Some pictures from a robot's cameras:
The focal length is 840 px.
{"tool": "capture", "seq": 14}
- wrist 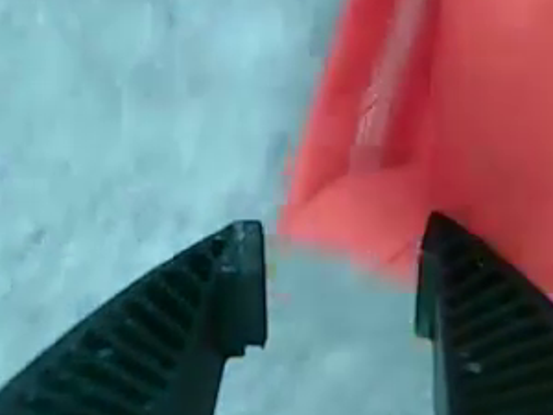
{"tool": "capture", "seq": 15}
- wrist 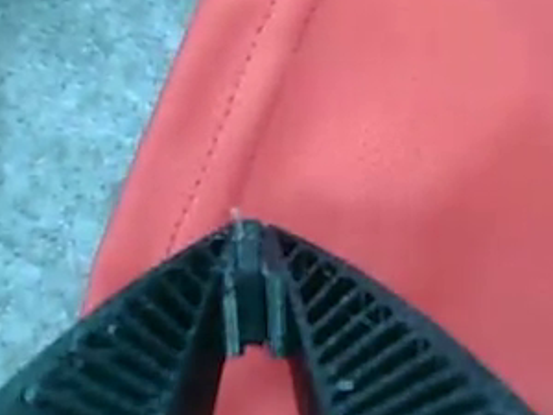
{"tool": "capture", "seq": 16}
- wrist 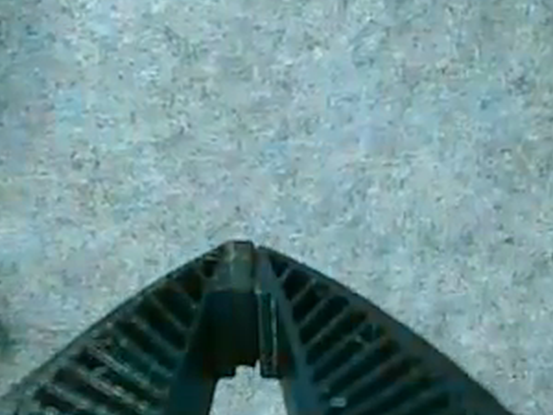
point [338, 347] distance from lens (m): 0.103
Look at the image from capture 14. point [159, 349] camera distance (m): 0.103
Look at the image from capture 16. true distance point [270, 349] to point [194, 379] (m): 0.012
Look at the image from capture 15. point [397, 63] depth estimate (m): 0.133
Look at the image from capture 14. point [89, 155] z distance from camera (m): 0.168
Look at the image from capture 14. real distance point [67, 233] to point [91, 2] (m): 0.051
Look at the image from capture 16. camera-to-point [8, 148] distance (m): 0.241
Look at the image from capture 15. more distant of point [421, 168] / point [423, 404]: point [421, 168]
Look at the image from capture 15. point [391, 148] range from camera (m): 0.135
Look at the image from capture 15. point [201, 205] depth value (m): 0.135
